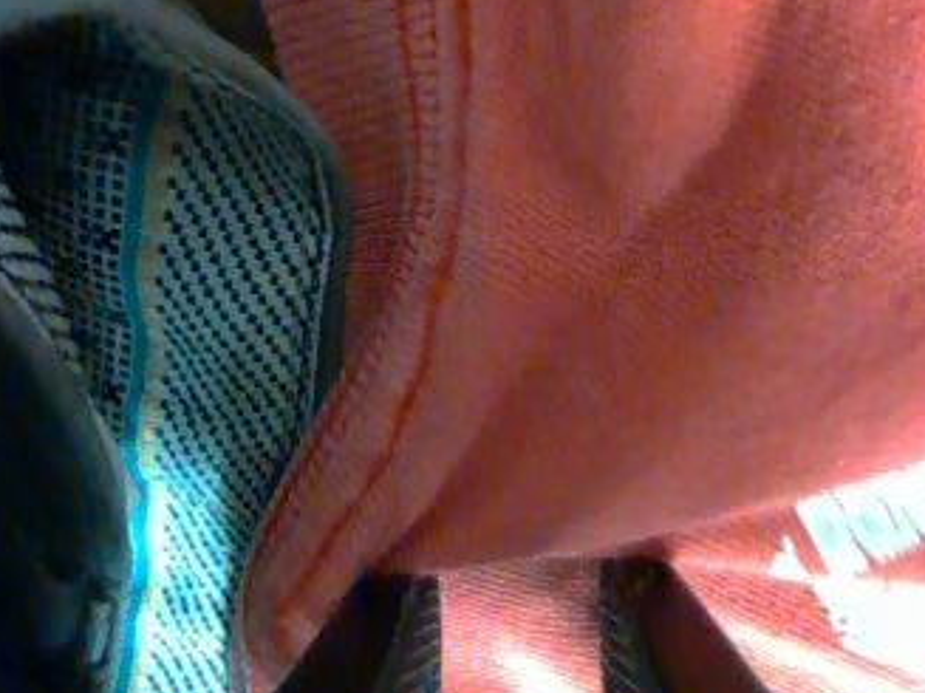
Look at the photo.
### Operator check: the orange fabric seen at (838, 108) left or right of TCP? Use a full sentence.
Relative to my fingers, the orange fabric seen at (838, 108) is on my right.

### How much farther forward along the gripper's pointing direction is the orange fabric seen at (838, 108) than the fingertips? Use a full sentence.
The remaining forward travel before the fingers are even with the orange fabric seen at (838, 108) is 0.2 inches.

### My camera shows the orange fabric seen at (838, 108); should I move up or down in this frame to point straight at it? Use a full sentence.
Going by the hand-eye camera, the hand must shift toward the orange fabric seen at (838, 108) up.

